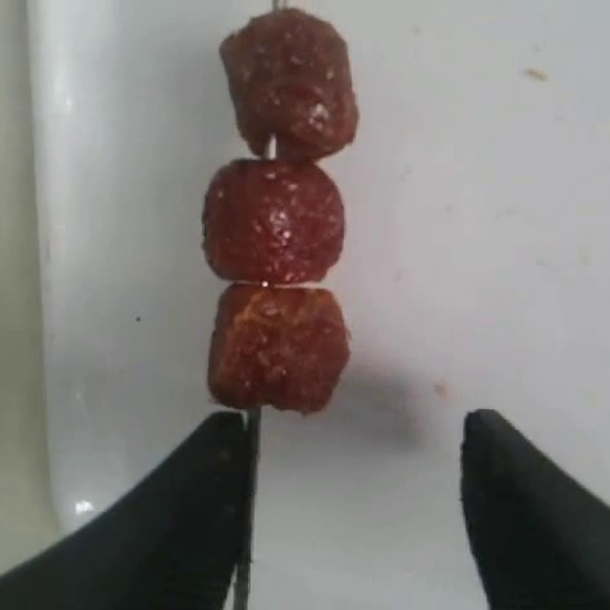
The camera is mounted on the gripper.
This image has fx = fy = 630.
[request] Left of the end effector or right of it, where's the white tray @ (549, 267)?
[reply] Right, I think.
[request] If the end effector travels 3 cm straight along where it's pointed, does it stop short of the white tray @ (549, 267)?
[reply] No.
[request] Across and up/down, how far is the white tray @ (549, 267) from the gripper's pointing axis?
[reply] Move 3.8 cm to the right and 3.3 cm up.
